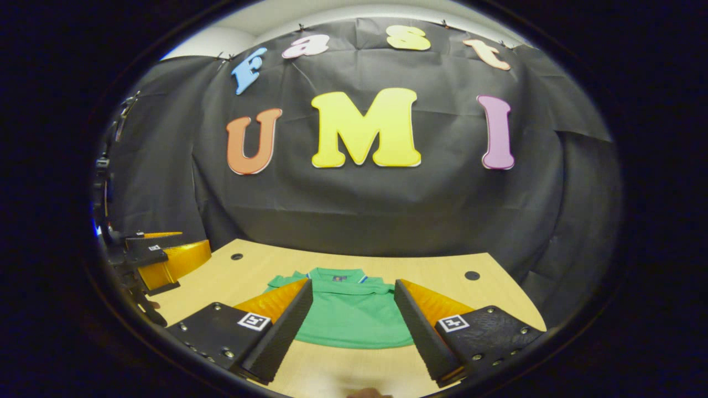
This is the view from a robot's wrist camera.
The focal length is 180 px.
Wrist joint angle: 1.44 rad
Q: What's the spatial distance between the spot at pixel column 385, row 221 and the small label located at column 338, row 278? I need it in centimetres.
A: 26.0
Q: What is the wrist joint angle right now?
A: The wrist joint angle is 1.44 rad.
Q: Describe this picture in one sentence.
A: A fisheye view shows a gripper's two jaws over a light wooden table with a green shirt on it, in front of a black cloth backdrop with colourful letters.
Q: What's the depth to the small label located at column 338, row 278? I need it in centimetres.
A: 48.4
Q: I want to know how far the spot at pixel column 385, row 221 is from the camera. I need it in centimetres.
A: 58.7
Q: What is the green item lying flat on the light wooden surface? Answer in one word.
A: Shirt
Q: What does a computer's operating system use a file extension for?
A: It uses the extension to tell what type of file it is and which program should open it.
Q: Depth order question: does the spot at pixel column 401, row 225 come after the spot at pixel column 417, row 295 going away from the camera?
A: Yes
